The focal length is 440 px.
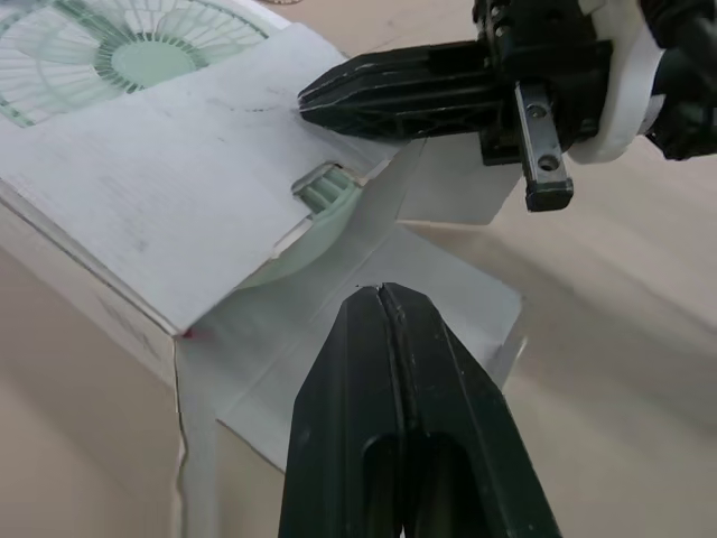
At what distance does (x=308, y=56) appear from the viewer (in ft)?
0.637

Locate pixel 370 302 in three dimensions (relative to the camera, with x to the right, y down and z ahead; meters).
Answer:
(0.002, 0.006, 0.084)

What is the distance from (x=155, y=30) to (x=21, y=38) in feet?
0.153

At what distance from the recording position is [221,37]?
0.619ft

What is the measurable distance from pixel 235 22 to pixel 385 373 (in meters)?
0.194

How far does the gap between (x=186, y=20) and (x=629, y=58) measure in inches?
6.84

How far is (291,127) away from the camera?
16.5cm

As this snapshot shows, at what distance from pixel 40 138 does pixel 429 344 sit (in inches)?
5.37

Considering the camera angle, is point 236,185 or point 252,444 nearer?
point 236,185

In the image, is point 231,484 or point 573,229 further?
point 573,229

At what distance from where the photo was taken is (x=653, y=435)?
0.215 m

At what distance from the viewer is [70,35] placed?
16.6 centimetres

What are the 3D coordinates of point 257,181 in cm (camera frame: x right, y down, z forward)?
(-3.3, -2.9, 14.4)

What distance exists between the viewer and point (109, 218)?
0.121 metres

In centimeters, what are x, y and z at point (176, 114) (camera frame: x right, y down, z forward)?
(-6.4, -5.5, 15.4)

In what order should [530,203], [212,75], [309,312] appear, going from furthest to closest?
[309,312] → [212,75] → [530,203]

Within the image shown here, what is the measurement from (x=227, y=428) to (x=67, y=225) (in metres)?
0.102

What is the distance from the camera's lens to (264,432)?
0.180 meters

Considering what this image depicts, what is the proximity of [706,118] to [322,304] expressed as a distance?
0.562ft

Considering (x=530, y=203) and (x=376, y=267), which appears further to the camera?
(x=376, y=267)

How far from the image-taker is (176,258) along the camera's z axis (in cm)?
11.9

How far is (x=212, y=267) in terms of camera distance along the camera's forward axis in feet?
0.395

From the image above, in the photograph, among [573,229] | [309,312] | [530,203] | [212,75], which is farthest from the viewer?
[573,229]
